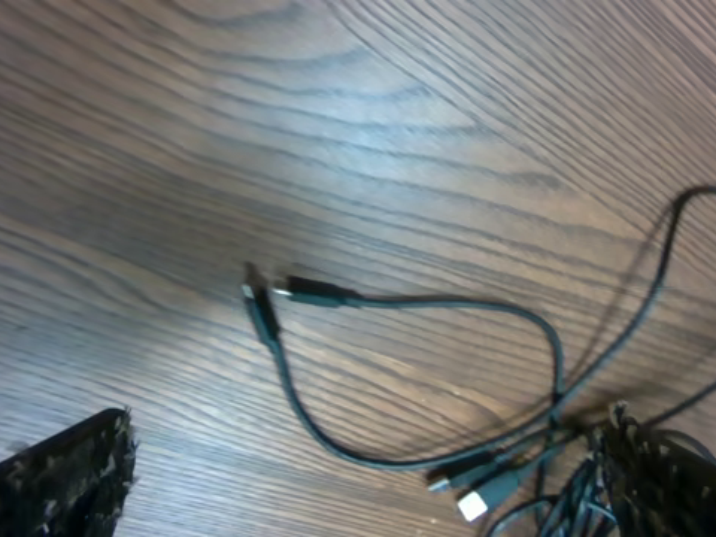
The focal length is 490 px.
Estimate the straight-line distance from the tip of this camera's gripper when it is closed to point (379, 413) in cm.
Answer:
16.4

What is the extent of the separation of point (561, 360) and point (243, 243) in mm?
187

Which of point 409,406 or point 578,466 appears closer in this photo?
point 409,406

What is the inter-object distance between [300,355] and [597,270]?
0.547 feet

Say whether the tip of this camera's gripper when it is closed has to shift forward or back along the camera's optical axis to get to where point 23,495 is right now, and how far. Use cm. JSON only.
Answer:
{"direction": "back", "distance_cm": 2.7}

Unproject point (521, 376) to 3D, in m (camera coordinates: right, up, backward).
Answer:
(0.092, -0.061, -0.270)

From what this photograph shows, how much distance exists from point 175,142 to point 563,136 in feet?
0.579

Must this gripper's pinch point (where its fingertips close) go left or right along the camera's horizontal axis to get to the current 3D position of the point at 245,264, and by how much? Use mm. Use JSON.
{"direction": "left", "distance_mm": 51}

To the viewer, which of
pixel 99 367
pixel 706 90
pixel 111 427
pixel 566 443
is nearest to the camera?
pixel 111 427

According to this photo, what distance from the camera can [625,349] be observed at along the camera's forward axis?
0.285 m

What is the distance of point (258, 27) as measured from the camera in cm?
18.6

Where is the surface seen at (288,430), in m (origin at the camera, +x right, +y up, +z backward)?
(-0.034, -0.081, -0.243)

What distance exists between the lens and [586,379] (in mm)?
282

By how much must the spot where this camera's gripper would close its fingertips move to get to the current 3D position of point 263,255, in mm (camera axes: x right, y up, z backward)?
(-44, 39, -118)

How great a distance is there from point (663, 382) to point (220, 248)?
11.16 inches

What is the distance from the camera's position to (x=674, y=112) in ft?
0.800

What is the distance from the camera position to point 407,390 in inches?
9.97

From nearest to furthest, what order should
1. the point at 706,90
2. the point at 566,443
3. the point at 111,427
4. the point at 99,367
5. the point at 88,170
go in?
the point at 111,427, the point at 88,170, the point at 99,367, the point at 706,90, the point at 566,443

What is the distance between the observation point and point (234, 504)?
248 mm

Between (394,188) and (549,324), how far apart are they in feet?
0.396

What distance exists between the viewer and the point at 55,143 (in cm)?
18.1

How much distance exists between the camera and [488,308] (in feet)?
0.821

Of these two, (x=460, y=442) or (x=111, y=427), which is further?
(x=460, y=442)

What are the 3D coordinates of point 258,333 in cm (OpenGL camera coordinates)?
(-4.5, -3.0, -22.3)

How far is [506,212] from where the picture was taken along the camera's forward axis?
9.32 inches

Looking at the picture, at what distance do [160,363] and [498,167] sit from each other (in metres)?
0.179

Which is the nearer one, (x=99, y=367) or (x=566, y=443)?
(x=99, y=367)
